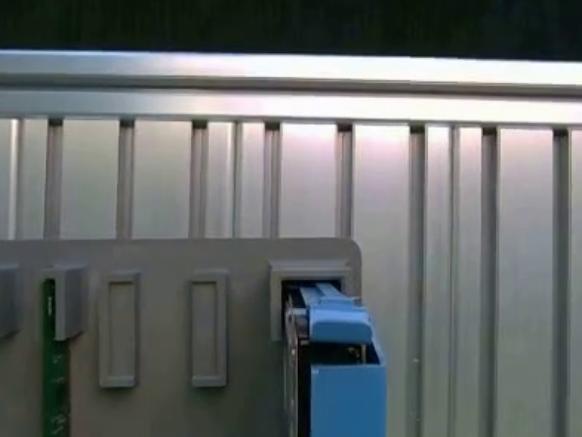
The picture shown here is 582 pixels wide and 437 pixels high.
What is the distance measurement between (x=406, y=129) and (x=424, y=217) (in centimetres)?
4.9

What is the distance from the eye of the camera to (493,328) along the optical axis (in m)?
0.32

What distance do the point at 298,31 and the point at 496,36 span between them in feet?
1.24

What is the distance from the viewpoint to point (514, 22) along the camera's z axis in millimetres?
1113

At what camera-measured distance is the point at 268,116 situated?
31.9cm

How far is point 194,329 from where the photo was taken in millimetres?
301

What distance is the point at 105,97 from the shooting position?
12.54 inches

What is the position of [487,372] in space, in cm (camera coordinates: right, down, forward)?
(10.7, 8.4, 31.9)

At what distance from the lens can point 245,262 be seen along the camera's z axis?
31.0 centimetres

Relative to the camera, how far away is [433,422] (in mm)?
316

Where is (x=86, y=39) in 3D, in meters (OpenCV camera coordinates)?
(-0.387, -0.340, 1.104)

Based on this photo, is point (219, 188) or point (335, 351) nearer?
point (335, 351)

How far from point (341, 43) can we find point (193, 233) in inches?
34.25

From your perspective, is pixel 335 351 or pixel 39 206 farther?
pixel 39 206

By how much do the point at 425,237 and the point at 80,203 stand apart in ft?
0.62

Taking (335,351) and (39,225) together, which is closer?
(335,351)

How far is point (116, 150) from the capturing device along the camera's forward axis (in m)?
0.32
